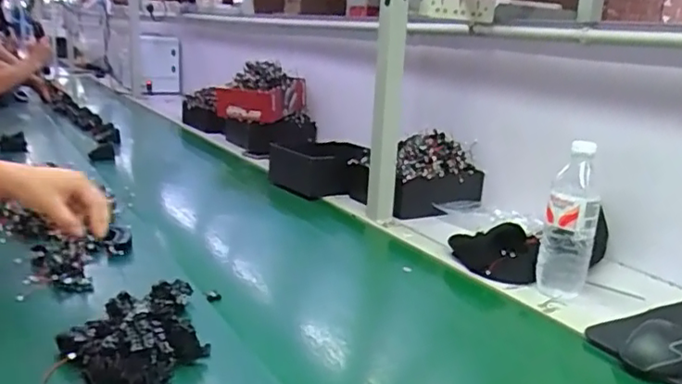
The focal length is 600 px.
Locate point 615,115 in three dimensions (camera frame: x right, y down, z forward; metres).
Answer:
(0.535, -0.149, 1.159)

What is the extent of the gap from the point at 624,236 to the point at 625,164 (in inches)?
5.57

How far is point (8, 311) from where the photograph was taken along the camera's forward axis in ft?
2.519

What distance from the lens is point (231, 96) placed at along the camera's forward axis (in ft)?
5.726

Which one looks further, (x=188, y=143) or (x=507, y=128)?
(x=188, y=143)

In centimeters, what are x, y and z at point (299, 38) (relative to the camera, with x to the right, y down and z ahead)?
(-14.1, -52.3, 203.1)

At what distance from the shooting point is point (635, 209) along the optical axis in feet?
3.860

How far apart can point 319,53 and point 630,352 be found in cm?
157.7

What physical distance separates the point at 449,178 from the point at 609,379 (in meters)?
0.595

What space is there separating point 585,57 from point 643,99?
13.2 cm

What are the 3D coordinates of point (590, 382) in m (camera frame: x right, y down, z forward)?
(0.310, 0.236, 0.738)

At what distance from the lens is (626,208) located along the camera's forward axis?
46.87 inches

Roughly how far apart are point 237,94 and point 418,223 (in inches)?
30.81

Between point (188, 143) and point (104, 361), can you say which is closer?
point (104, 361)

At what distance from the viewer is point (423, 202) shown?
4.007 ft

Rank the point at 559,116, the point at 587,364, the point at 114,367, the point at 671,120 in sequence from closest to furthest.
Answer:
1. the point at 114,367
2. the point at 587,364
3. the point at 671,120
4. the point at 559,116

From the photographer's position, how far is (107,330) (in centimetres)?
63.6

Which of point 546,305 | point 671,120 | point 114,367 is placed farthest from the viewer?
point 671,120

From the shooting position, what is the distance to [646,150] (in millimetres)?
1143

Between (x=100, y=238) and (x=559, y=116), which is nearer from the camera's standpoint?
(x=100, y=238)

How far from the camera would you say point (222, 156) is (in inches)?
74.08

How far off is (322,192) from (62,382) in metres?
0.816

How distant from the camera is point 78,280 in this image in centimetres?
79.1
